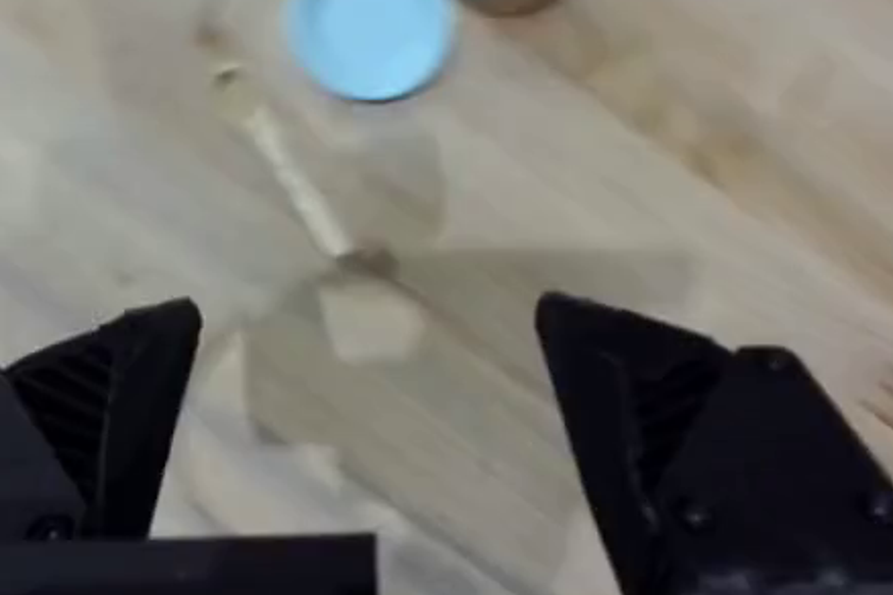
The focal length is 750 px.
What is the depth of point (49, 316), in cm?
37.5
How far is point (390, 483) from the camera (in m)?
0.38
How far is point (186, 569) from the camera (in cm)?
9.7
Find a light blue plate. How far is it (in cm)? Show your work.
Position in the image: (368, 15)
Opposite edges: (288, 19), (453, 19)
Size in the image = 453 − 288 = 165 px
True size ≈ 8.0 cm
Depth = focal length × true size / size in the image = 750 × 8.0 / 165 = 36.4 cm
